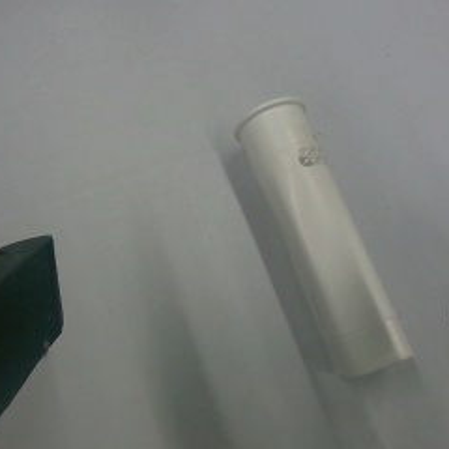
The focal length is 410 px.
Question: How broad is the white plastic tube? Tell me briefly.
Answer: Roughly 0.8 inches.

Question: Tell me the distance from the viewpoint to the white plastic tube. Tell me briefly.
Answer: Approximately 4.7 inches.

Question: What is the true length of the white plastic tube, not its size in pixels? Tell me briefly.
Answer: Somewhere around 3.4 inches.

